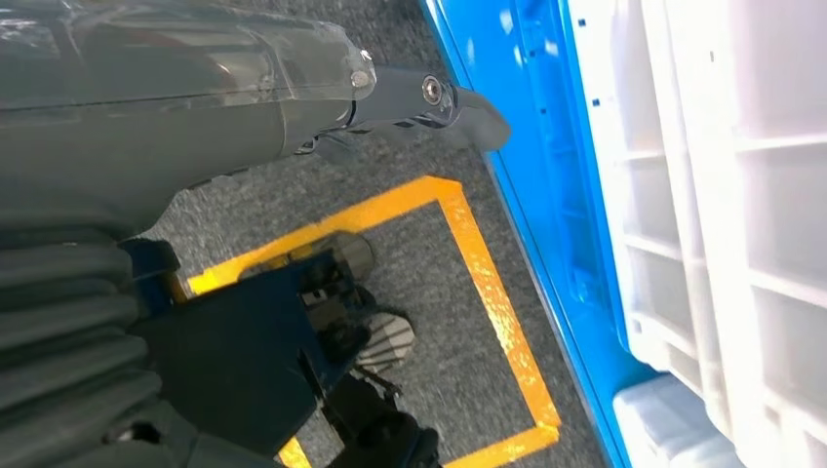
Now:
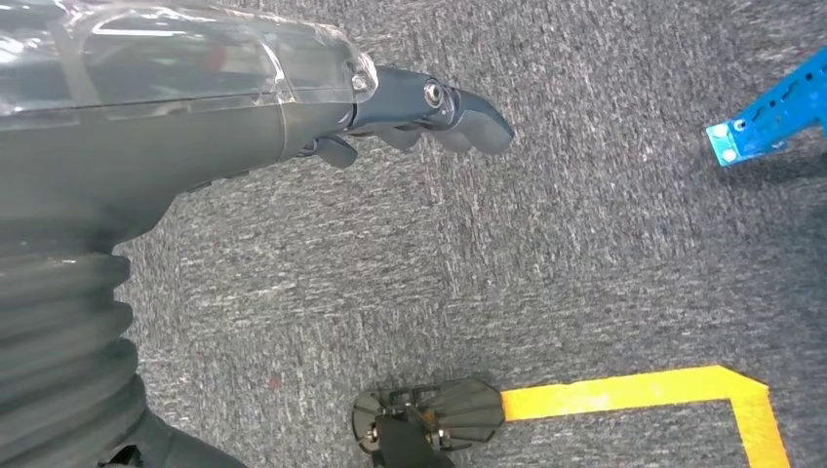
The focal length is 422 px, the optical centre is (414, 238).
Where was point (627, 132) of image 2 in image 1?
out of view
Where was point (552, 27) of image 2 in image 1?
out of view
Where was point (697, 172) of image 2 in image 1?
out of view
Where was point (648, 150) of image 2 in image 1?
out of view
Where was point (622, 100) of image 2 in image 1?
out of view
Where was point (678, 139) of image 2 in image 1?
out of view
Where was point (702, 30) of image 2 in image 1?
out of view
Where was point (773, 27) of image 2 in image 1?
out of view
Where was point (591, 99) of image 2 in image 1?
out of view
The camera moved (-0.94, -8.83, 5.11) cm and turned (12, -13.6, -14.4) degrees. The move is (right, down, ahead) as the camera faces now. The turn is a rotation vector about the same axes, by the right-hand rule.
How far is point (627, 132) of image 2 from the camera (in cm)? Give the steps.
Same point in image 1: out of view, so can't triangulate
Depth ≈ 45.9 cm
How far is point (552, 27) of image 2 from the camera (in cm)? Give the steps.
Same point in image 1: out of view, so can't triangulate
Depth ≈ 48.5 cm
